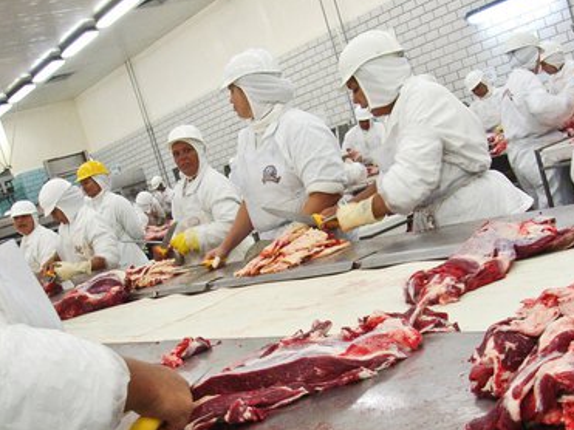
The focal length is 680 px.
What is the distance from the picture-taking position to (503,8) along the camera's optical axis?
31.5 feet

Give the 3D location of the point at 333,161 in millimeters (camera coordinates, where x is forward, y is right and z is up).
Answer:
(4863, 333, 381)

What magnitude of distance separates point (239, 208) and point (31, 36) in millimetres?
7665

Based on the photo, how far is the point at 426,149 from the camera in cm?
391

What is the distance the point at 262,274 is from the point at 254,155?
5.11ft

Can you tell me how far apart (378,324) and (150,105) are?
15.6 metres

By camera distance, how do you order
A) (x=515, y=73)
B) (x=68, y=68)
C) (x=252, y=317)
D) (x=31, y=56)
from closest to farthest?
(x=252, y=317), (x=515, y=73), (x=31, y=56), (x=68, y=68)

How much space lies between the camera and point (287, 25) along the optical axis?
12727 millimetres

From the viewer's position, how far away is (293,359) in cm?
192

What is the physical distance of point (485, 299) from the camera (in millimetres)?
2288

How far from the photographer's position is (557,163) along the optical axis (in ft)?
21.0

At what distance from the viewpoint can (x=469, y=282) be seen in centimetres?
243

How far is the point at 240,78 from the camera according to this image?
201 inches

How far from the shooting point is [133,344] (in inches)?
130

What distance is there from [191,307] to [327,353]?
210 cm

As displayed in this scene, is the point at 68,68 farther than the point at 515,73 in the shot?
Yes

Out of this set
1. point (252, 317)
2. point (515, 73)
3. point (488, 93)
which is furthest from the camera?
point (488, 93)

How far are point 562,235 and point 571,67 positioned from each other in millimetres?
6693

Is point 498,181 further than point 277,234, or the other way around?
point 277,234

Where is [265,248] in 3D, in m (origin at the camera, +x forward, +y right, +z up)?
(4.37, -0.14, -0.21)

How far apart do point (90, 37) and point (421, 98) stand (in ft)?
33.0

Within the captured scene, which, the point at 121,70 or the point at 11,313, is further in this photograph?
the point at 121,70

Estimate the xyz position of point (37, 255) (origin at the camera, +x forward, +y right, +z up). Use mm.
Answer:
(8994, -3241, -535)
